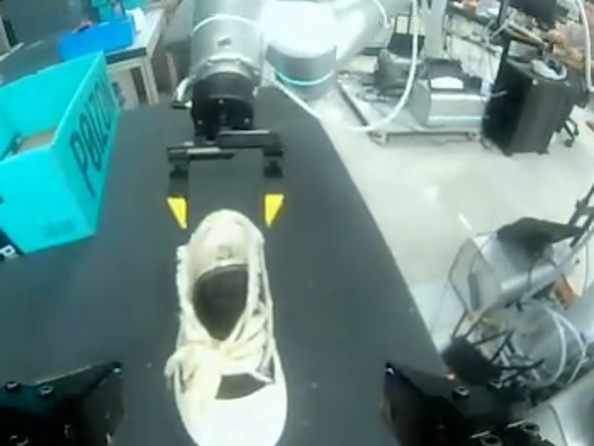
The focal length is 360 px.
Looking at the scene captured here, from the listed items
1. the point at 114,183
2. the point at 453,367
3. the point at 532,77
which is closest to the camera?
the point at 114,183

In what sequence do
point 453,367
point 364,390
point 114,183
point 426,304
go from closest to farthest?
point 364,390 < point 114,183 < point 453,367 < point 426,304

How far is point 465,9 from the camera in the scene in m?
1.830

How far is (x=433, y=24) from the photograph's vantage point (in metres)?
1.793

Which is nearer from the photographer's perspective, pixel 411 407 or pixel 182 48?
pixel 411 407

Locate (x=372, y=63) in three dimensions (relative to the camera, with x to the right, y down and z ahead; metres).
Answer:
(0.648, -1.307, 2.711)

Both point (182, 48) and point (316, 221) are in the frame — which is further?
point (182, 48)

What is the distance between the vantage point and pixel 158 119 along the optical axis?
0.672 metres

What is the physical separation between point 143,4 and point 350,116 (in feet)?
4.643

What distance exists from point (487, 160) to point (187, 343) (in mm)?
2094

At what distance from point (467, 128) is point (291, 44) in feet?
6.124

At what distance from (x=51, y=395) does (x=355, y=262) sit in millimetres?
384

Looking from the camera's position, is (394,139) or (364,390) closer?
(364,390)

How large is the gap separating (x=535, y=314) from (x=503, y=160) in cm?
138.7

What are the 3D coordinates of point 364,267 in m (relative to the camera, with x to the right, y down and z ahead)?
(0.080, 0.051, 0.420)

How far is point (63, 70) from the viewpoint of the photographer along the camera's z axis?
589 mm

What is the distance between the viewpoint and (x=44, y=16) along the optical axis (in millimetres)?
1166

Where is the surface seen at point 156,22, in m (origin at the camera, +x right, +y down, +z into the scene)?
(-0.649, -0.997, 1.464)

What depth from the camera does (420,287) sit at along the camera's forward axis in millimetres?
1186

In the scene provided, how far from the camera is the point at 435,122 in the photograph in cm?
188.8

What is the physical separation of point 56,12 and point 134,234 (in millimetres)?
1524

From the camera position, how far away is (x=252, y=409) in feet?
0.824

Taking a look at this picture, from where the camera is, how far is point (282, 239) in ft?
1.465
